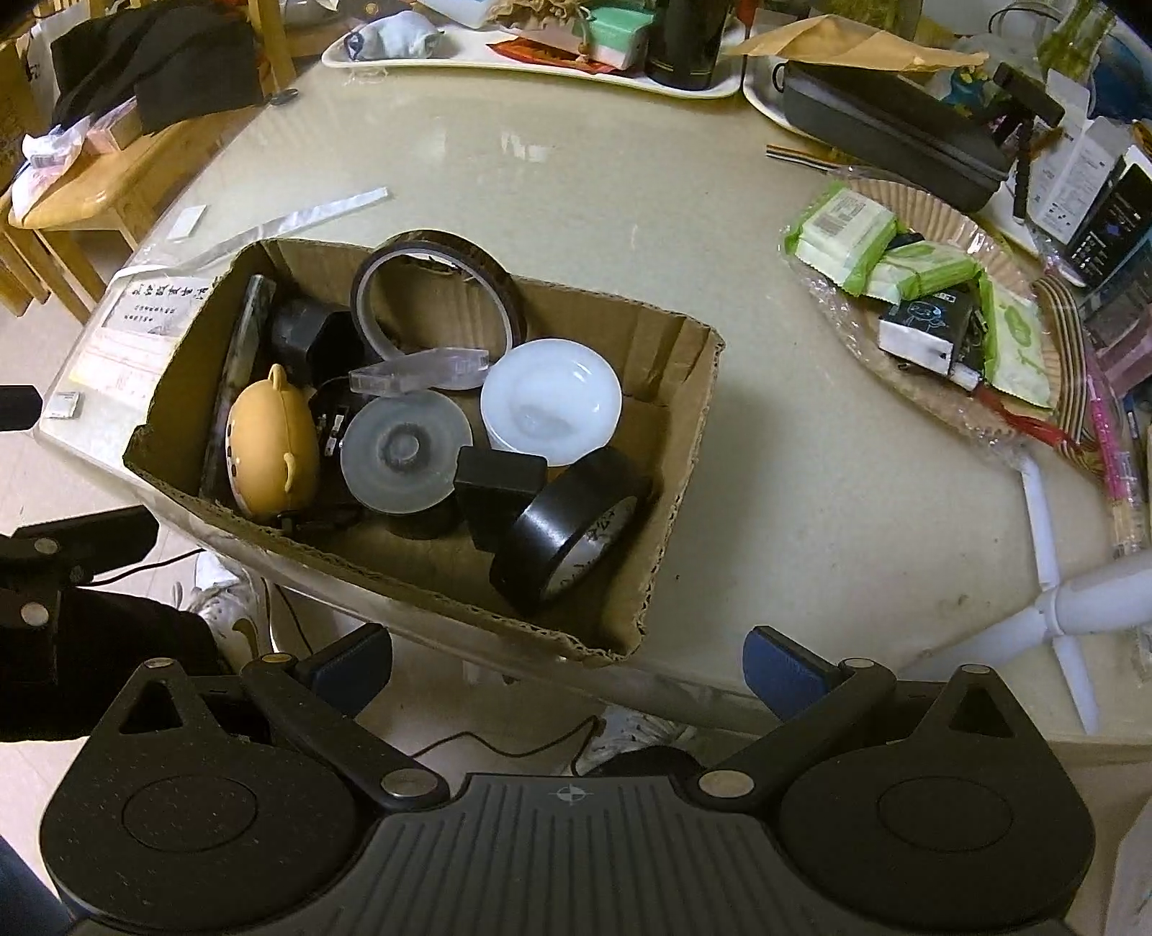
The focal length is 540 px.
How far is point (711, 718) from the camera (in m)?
0.233
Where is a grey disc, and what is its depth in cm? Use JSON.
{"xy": [404, 453], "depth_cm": 21.8}
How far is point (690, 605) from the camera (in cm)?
24.7
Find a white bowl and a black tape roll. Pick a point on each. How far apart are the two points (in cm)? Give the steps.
White bowl: pixel (550, 402), depth ≈ 20.5 cm
Black tape roll: pixel (568, 533), depth ≈ 17.6 cm
Gap in the image plane ≈ 4.8 cm
Depth gap = 20.5 - 17.6 = 2.9 cm
Straight-line distance = √(gap in the image plane² + depth gap²) = √(4.8² + 2.9²) = 5.6 cm
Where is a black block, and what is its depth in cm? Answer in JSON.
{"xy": [500, 478], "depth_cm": 18.4}
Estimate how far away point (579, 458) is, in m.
0.197
